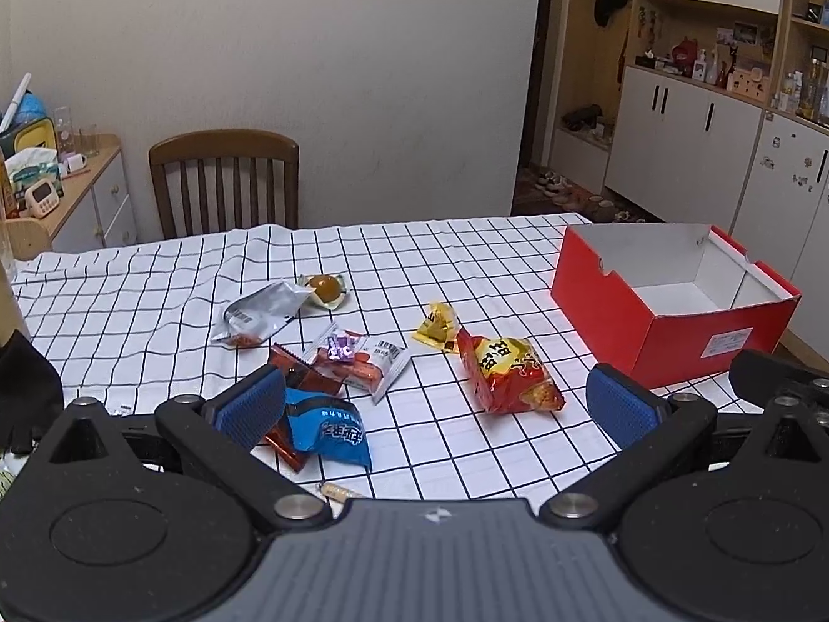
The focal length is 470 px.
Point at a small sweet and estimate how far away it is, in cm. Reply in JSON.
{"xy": [509, 377], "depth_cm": 41.1}
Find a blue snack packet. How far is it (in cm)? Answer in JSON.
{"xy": [325, 425], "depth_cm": 35.5}
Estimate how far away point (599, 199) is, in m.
2.855
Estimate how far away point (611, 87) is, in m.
2.958
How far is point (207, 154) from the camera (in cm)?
116.1
